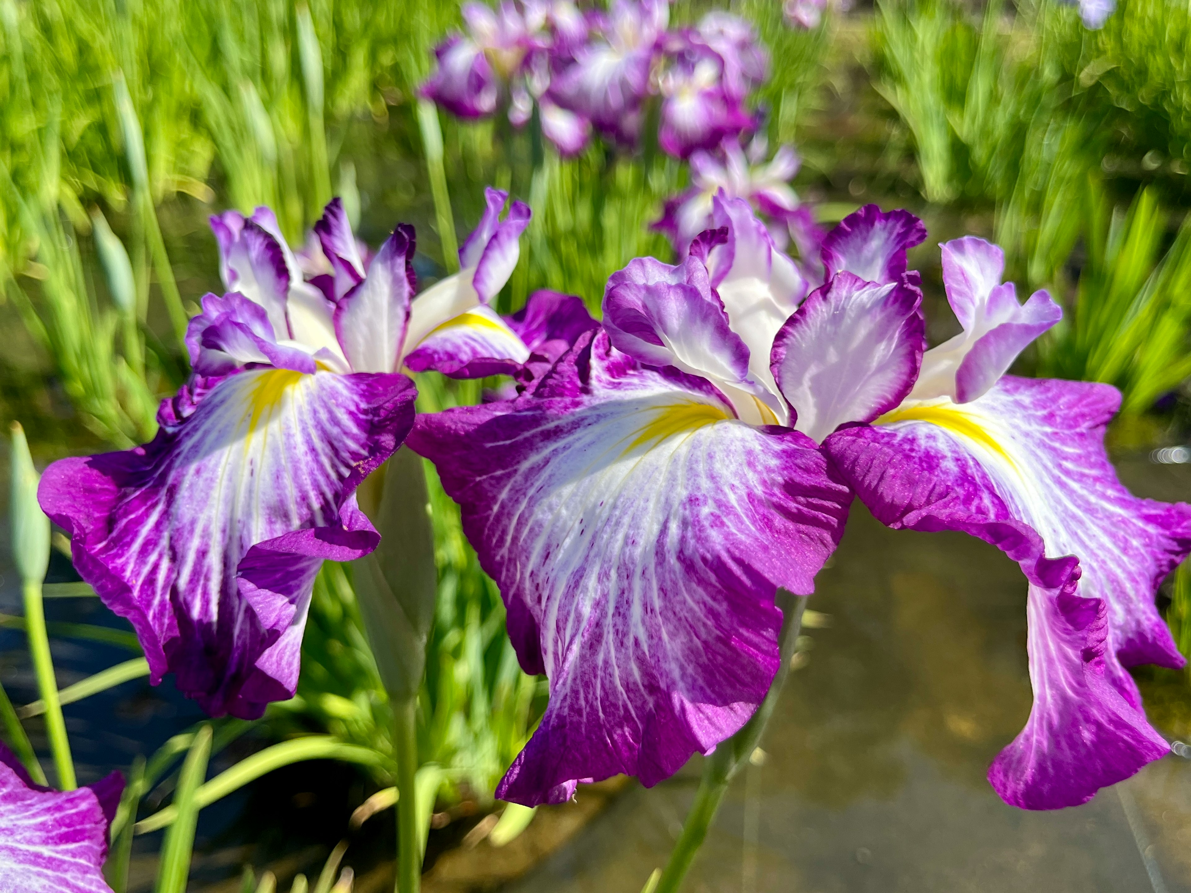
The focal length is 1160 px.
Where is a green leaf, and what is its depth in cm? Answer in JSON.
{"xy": [399, 573], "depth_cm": 26.3}
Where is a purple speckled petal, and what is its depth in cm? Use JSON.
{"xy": [635, 560], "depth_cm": 21.6}
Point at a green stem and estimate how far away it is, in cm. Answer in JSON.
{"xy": [48, 685], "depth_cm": 29.7}
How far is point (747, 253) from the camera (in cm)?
27.0
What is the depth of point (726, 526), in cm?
21.5
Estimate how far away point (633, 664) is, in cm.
21.2
